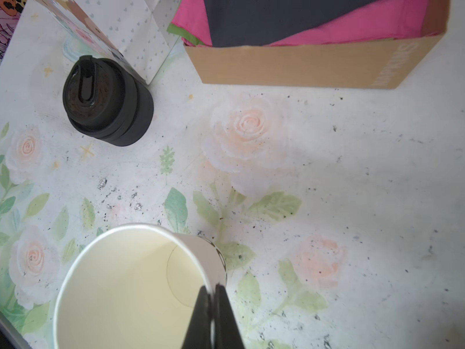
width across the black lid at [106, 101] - 73 mm
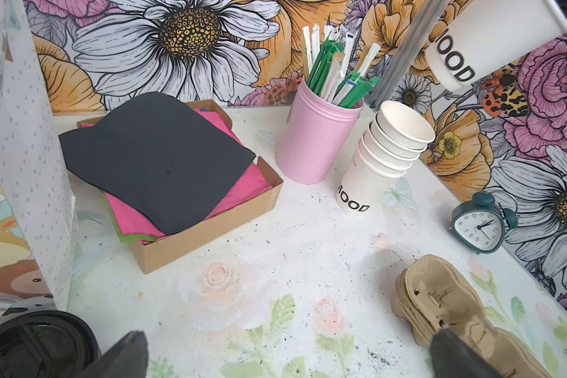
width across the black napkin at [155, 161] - 183 mm
